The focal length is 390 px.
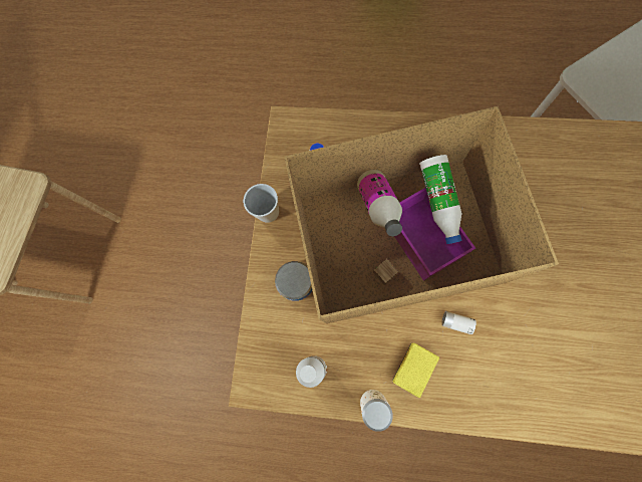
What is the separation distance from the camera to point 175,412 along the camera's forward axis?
1564 mm

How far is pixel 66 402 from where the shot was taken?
1606 mm

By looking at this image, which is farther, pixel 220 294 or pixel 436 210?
pixel 220 294

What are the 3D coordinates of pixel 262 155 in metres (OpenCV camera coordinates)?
(-0.277, -0.405, 1.818)

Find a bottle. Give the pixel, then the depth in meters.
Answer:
(380,201), 0.744 meters

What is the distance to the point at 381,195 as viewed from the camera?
756mm

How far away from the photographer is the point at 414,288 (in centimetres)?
84.6

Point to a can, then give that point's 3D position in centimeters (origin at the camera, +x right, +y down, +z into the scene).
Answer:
[375,411], at (9.5, 29.6, 67.1)

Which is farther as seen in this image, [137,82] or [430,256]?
[137,82]

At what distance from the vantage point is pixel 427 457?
1456 millimetres

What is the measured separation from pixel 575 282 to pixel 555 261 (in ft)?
0.87

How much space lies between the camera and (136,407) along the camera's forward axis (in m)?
1.58

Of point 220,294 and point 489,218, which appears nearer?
point 489,218

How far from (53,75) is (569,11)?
2.63m

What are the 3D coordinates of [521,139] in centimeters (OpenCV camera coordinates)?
(47.6, -24.2, 91.7)

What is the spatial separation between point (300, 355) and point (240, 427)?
89.8 cm

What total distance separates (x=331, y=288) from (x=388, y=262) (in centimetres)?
14.0

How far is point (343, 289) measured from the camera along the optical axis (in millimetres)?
857

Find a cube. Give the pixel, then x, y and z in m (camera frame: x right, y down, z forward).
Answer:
[385, 271], at (0.138, 0.065, 0.822)

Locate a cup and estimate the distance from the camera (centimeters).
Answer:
(262, 202), 91.5 centimeters

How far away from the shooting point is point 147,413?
5.153ft
